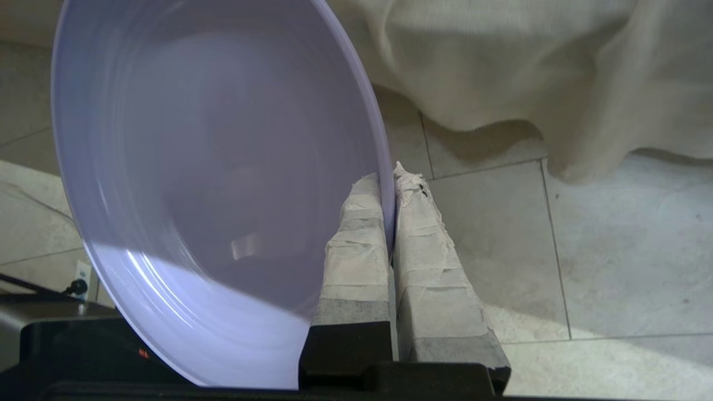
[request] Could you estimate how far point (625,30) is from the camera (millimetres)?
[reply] I'd say 185 mm.
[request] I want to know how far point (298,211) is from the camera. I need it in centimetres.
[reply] It's roughly 17.9 cm from the lens.
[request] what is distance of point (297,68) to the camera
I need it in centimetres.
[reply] Point (297,68) sits about 15.7 cm away.
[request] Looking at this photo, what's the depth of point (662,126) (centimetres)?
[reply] Approximately 26.4 cm.
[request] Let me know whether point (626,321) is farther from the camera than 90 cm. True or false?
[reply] false
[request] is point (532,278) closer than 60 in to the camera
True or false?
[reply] true
